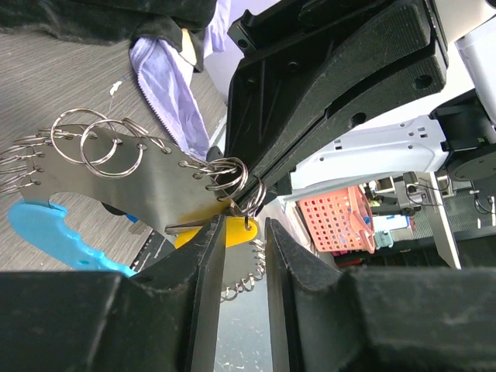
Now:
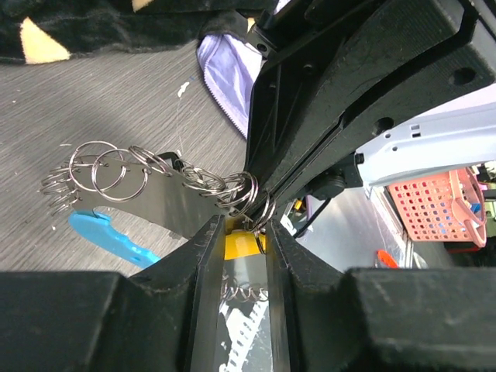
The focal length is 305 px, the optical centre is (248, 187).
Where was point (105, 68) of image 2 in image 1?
[27, 49]
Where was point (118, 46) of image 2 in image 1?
[46, 28]
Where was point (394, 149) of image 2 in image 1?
[321, 159]
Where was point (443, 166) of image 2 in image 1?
[358, 175]
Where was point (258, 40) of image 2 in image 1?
[240, 36]
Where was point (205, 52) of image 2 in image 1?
[139, 54]
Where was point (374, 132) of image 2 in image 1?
[350, 126]
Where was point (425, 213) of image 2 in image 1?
[329, 225]
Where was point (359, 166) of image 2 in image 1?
[291, 174]
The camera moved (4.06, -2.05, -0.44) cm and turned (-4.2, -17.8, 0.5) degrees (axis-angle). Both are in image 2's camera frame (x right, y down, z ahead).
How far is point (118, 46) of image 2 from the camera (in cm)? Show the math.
Match in image 1: (46, 28)
Lens distortion: small
Corrected for the turn = (46, 28) rotated by (4.2, 17.8, -0.5) degrees = (156, 24)
Disparity in x = 156 - 118 = 38 px
Pixels from centre = 156 - 248 = -92 px
Depth = (focal length * move right - pixels from centre * move ahead) / disparity = (305 * 4.06 - (-92) * (-0.44)) / 38 = (1238.3 - 40.48) / 38 = 1197.82 / 38 = 31.5 cm
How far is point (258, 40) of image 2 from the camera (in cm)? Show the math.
Match in image 1: (240, 36)
Lens distortion: small
Corrected for the turn = (240, 36) rotated by (4.2, 17.8, -0.5) degrees = (337, -1)
Disparity in x = 337 - 258 = 79 px
Pixels from centre = 337 - 248 = 89 px
Depth = (focal length * move right - pixels from centre * move ahead) / disparity = (305 * 4.06 - 89 * (-0.44)) / 79 = (1238.3 - (-39.16)) / 79 = 1277.46 / 79 = 16.2 cm
